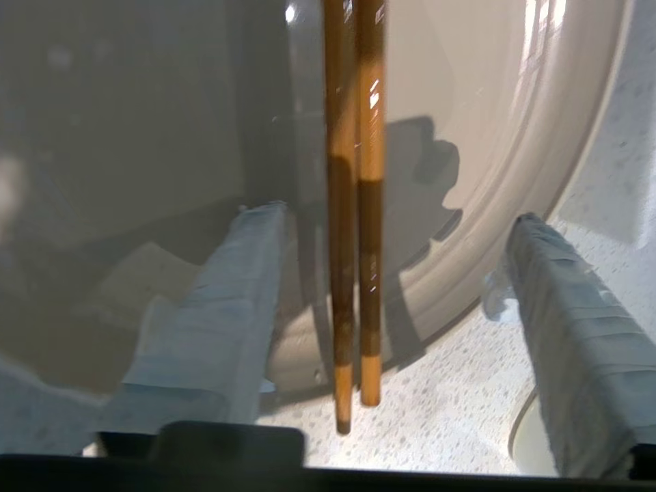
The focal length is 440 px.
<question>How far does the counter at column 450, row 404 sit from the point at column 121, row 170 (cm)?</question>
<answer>21.0</answer>
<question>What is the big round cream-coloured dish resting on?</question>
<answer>It is resting on a pale speckled surface.</answer>
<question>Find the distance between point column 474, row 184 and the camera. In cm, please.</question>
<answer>17.6</answer>
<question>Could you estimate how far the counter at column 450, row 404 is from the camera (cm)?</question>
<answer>24.9</answer>
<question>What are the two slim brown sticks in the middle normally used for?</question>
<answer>They are normally used for picking up and eating food.</answer>
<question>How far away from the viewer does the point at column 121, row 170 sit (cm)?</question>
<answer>12.1</answer>
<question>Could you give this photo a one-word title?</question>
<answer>Chopsticks</answer>
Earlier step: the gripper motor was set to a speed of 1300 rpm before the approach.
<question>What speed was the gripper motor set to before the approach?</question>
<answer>1300 rpm</answer>
